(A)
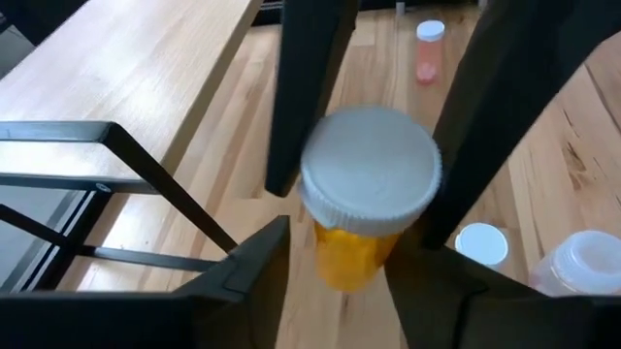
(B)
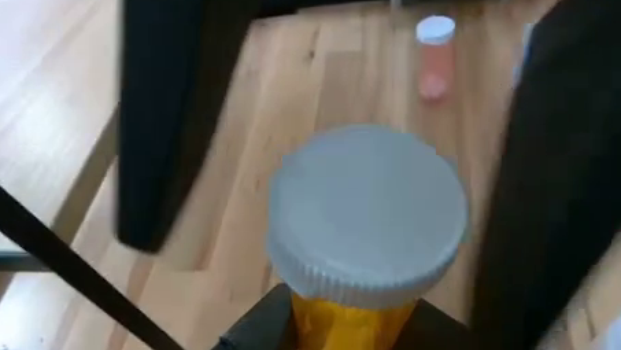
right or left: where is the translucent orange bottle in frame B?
right
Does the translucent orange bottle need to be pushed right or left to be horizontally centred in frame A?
left
